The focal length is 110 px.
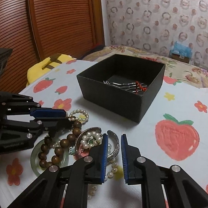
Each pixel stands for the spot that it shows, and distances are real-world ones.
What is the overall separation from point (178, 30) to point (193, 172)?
2.034m

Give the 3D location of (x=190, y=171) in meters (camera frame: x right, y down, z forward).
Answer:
(0.113, 0.090, 0.095)

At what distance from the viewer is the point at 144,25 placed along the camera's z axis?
152.0 cm

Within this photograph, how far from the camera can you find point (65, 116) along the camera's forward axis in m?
0.183

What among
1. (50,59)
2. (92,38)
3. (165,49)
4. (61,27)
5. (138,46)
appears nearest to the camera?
(50,59)

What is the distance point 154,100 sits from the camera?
8.04 inches

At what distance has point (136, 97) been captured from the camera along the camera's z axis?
0.458ft

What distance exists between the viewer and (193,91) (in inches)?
8.19

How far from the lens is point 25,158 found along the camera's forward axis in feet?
0.477

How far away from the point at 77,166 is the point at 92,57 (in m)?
1.110

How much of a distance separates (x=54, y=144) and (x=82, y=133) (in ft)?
0.178

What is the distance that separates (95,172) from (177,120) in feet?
0.530

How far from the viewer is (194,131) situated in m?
0.137

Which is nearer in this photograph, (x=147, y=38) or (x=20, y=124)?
(x=20, y=124)

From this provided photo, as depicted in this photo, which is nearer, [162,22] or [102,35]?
[162,22]

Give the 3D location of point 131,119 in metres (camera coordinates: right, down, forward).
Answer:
(0.044, 0.024, 0.174)

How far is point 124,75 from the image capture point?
0.274 meters

